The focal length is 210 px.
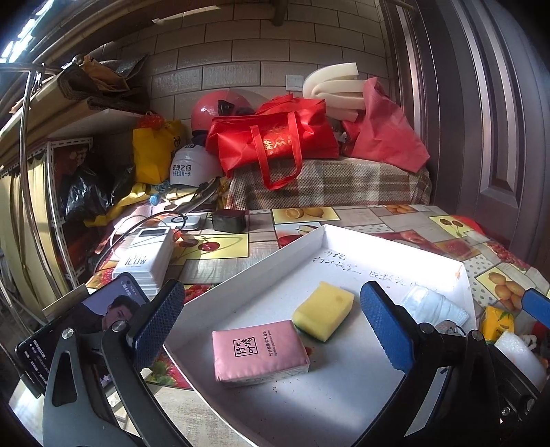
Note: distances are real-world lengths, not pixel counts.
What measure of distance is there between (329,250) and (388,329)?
0.922ft

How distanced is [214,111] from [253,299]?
25.95 inches

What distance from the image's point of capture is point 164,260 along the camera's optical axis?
291mm

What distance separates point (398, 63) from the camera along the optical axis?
0.638m

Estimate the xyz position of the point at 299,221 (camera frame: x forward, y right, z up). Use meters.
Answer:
(0.475, 0.060, 0.008)

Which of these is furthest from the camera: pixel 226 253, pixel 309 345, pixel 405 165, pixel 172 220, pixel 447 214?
pixel 405 165

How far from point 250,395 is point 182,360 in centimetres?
7.0

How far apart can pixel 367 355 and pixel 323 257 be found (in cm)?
18.6

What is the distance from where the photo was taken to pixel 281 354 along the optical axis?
13.8 centimetres

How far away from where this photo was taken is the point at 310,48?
0.756 metres

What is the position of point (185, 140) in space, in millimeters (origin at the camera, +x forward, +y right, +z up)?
(783, -361, 353)

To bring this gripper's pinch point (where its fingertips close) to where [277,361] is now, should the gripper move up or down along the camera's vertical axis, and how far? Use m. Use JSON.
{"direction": "down", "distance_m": 0.066}

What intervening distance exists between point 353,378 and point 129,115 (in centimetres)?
90.2

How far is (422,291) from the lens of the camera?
6.96 inches

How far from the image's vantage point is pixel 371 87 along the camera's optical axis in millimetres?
536

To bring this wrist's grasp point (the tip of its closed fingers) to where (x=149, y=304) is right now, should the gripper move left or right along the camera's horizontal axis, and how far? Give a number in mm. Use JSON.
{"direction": "left", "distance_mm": 56}

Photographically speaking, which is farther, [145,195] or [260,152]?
[145,195]

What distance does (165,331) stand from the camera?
0.080 metres

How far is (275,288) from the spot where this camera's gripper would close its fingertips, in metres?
0.138

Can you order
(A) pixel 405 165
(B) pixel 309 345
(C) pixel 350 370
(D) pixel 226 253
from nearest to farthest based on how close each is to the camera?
(C) pixel 350 370, (B) pixel 309 345, (D) pixel 226 253, (A) pixel 405 165

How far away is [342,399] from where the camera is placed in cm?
11.8

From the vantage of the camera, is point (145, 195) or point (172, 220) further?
point (145, 195)

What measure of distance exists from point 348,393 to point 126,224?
79.4 cm

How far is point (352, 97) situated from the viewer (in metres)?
0.624

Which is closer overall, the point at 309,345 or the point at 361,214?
the point at 309,345

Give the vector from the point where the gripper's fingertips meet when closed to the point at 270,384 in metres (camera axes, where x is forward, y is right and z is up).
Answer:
(0.006, -0.002, -0.095)

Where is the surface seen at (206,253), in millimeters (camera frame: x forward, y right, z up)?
(352, -113, -49)
